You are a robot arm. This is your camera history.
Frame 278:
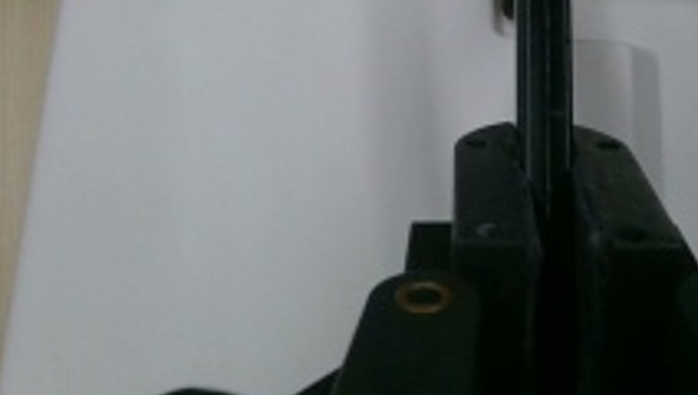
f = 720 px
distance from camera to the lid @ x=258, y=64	16.8 centimeters
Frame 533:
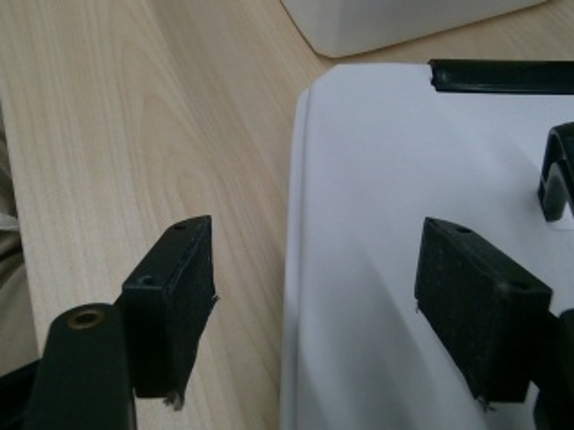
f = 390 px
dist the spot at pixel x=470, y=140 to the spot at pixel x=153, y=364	13.5 centimeters
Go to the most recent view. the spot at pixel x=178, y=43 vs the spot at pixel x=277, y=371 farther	the spot at pixel x=178, y=43
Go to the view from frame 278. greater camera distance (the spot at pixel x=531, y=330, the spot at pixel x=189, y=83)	the spot at pixel x=189, y=83
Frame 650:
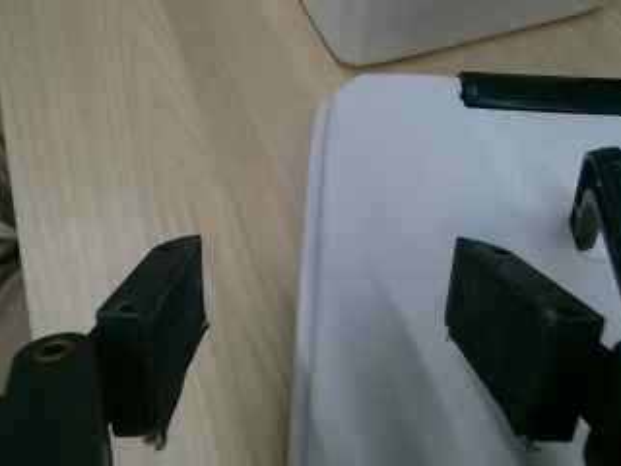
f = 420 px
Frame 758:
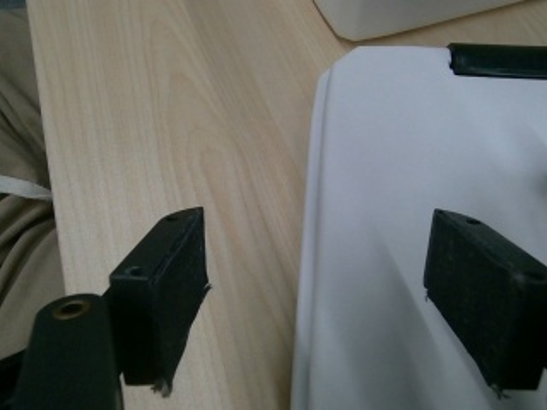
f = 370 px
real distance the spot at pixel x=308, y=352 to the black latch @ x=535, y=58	15.1 centimeters
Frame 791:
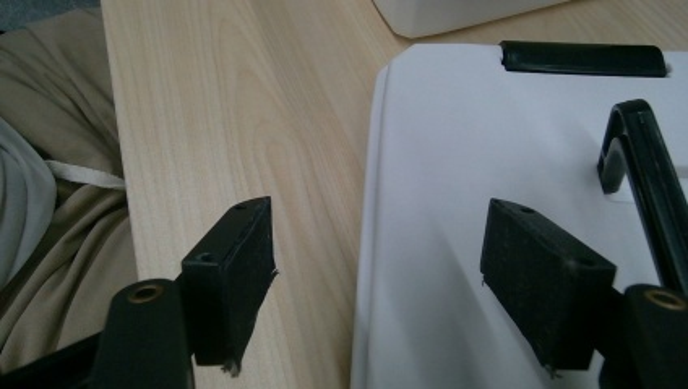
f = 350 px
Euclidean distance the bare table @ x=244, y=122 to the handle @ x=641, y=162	16.0 centimeters
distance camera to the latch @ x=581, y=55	15.5 centimeters
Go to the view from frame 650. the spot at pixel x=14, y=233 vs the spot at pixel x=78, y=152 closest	the spot at pixel x=78, y=152
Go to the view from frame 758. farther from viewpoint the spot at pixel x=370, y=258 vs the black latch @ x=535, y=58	the black latch @ x=535, y=58
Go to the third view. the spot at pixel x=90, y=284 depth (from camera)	15.6 centimeters
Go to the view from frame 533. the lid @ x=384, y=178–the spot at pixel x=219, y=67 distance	11.4 centimeters
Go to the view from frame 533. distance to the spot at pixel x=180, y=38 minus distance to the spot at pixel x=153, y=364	14.3 centimeters
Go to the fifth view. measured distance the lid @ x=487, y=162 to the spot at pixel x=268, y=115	10.9 centimeters
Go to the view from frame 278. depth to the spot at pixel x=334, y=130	16.4 centimeters
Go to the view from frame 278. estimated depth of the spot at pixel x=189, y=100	16.7 centimeters
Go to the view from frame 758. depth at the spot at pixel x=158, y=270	7.0 centimeters
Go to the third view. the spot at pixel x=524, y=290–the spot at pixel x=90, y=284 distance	14.6 centimeters
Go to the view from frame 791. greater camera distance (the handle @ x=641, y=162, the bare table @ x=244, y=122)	the bare table
